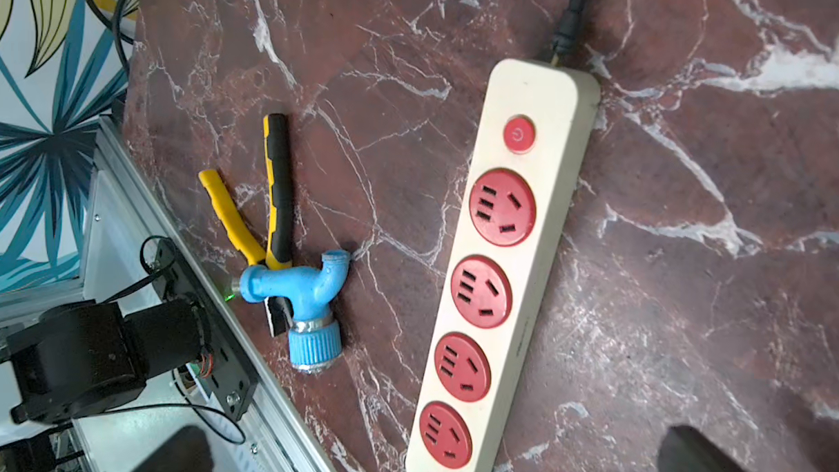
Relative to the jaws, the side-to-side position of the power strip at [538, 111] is 0.047 m to the right.
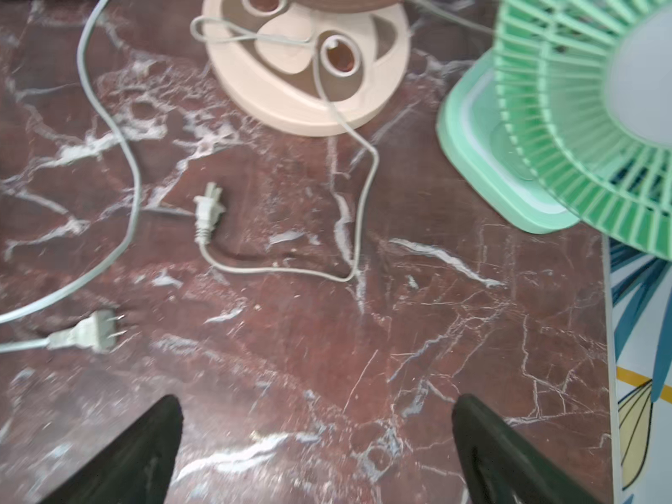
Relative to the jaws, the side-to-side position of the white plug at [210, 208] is 0.096 m to the left.
